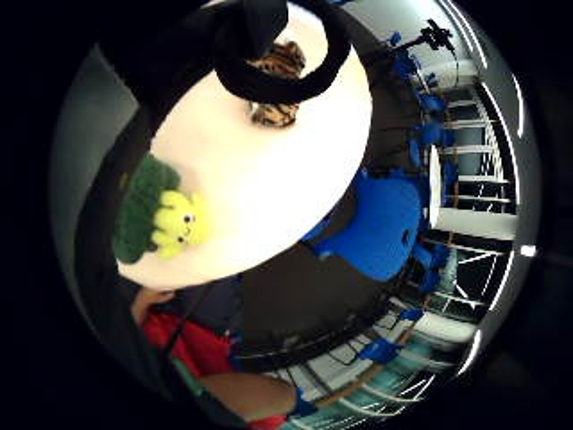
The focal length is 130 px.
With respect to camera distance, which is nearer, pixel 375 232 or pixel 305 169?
pixel 305 169

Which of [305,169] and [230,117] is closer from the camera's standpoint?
[230,117]

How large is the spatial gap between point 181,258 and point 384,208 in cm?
66.3

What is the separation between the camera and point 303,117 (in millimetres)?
237

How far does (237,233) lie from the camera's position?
21.8 cm

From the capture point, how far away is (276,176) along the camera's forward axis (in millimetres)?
234

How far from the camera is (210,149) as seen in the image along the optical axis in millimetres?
178

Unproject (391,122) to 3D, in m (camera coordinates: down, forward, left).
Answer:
(-1.144, 1.351, -1.358)

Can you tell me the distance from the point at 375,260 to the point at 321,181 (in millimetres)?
385

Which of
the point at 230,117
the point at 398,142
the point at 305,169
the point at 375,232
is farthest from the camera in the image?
the point at 398,142

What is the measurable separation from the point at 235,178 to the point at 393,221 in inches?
22.38

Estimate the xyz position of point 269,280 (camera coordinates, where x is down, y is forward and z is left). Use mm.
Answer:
(620, 1045, 181)

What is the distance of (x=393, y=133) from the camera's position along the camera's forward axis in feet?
4.53

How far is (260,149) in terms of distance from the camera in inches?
8.41

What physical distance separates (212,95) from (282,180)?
0.19m

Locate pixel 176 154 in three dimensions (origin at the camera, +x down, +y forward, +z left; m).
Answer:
(-0.079, 0.156, 0.174)

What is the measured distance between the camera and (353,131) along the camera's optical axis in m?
0.31

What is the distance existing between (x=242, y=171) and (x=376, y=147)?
5.475 feet

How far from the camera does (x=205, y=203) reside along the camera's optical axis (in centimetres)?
18.8

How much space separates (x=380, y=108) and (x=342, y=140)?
72.76 inches

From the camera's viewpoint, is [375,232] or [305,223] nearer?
[305,223]

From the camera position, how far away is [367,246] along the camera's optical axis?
46.9 centimetres

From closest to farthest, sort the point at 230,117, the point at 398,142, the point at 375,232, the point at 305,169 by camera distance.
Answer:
the point at 230,117, the point at 305,169, the point at 375,232, the point at 398,142
